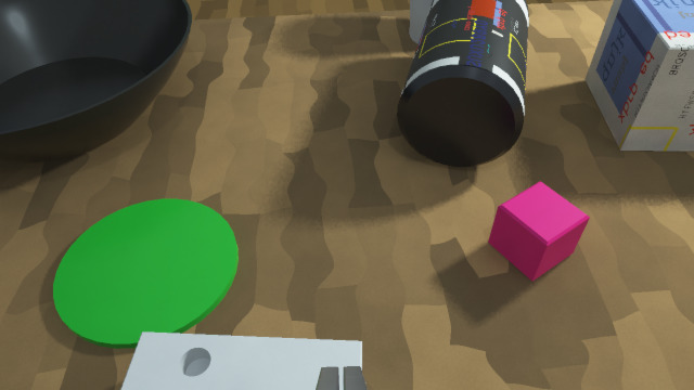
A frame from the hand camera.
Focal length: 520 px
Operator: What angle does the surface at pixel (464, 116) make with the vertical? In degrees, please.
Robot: 0
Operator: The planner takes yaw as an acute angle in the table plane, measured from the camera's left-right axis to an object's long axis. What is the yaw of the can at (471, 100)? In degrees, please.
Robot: 75
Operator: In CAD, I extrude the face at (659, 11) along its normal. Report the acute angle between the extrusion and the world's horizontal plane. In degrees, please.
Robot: 90
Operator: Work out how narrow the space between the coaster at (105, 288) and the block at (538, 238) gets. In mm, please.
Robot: 124
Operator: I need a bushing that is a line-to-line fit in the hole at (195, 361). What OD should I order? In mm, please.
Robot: 11
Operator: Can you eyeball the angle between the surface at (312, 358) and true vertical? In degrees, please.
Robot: 90
